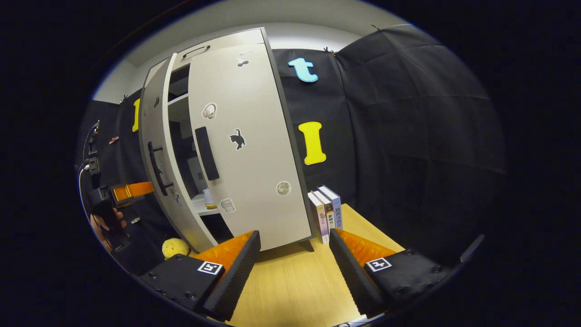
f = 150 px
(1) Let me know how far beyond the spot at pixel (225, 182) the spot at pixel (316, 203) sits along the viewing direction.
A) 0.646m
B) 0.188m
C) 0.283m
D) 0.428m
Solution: B) 0.188m
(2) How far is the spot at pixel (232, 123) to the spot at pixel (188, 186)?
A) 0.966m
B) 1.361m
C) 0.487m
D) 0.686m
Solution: C) 0.487m
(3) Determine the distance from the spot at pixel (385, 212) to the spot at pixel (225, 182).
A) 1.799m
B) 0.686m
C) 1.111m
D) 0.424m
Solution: C) 1.111m
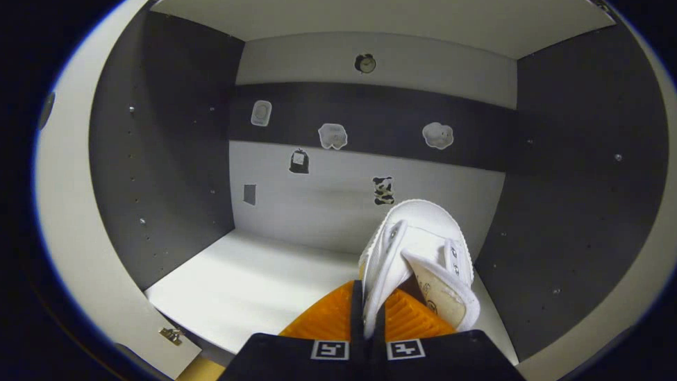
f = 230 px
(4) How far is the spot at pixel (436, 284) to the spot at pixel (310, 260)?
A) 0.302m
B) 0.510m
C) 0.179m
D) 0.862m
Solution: A) 0.302m
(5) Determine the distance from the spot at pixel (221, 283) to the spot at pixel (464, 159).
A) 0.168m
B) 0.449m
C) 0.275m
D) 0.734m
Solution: B) 0.449m
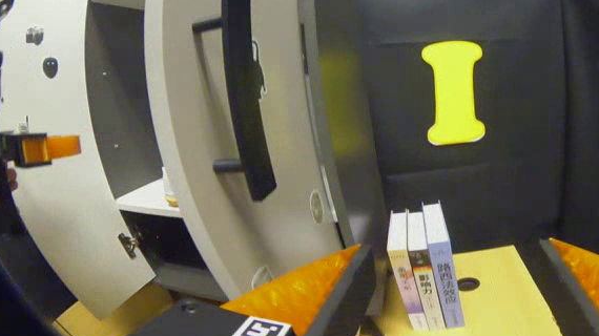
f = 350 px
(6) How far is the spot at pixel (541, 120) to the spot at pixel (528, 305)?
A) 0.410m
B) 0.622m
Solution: B) 0.622m
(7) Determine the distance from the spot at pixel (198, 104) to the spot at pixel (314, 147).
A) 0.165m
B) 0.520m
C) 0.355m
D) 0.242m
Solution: D) 0.242m
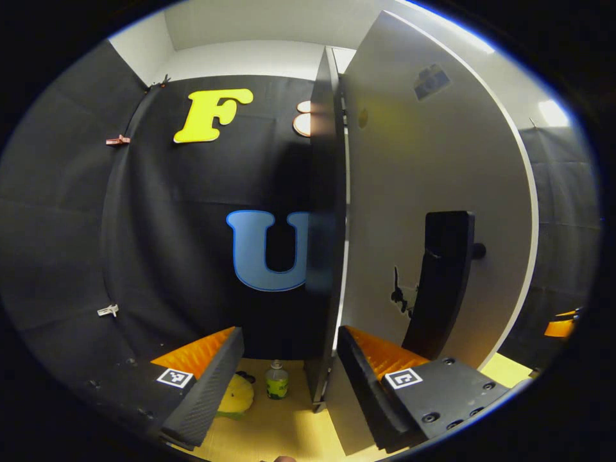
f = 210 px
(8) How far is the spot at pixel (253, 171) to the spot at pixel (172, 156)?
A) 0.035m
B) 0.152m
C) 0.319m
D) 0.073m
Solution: C) 0.319m
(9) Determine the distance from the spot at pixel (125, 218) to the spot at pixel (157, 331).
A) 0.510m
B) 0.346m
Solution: A) 0.510m
